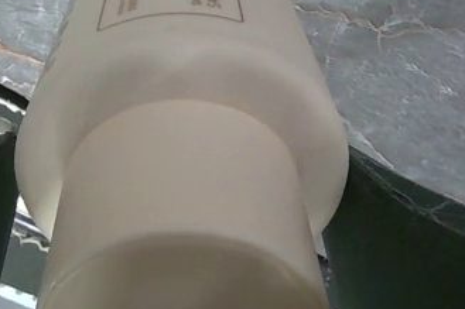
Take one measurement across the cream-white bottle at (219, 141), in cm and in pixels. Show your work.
True span ~ 6.6 cm
Opposite edges: (15, 170), (343, 125)
Apparent span = sqrt((343 - 15)**2 + (170 - 125)**2) = 331 px
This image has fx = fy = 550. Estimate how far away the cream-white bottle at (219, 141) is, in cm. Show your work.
Depth = focal length * true span / apparent span = 550 * 6.6 / 331 = 11.0 cm
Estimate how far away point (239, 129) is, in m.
0.093
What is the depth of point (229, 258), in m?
0.077
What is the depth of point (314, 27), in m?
0.227
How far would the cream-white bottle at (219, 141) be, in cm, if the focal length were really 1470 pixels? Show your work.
Depth = focal length * true span / apparent span = 1470 * 6.6 / 331 = 29.3 cm
